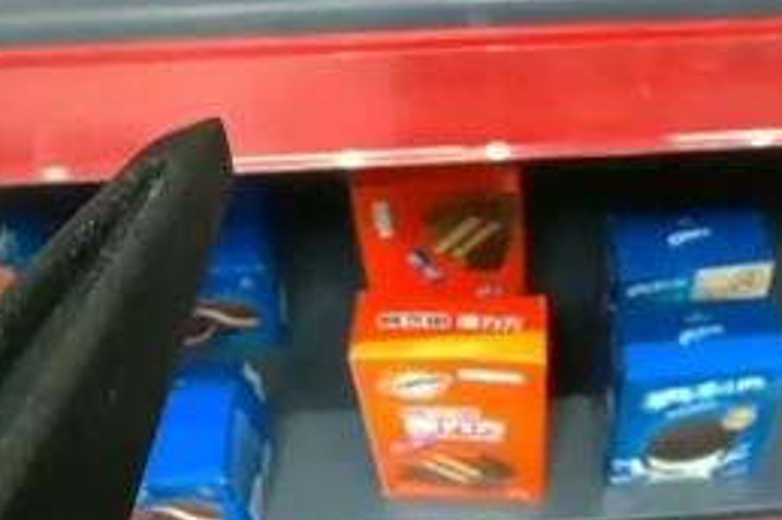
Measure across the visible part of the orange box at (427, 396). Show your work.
True span ≈ 9.5 cm
Endpoints: (360, 396), (544, 396)
Span in the image = 544 - 360 = 184 px
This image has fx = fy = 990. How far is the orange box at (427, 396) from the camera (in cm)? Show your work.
Depth = focal length × true span / span in the image = 990 × 9.5 / 184 = 51.1 cm
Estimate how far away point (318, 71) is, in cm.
28.5
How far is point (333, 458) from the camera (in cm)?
61.3
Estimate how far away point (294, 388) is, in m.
0.640
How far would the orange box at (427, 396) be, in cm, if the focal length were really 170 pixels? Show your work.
Depth = focal length × true span / span in the image = 170 × 9.5 / 184 = 8.8 cm
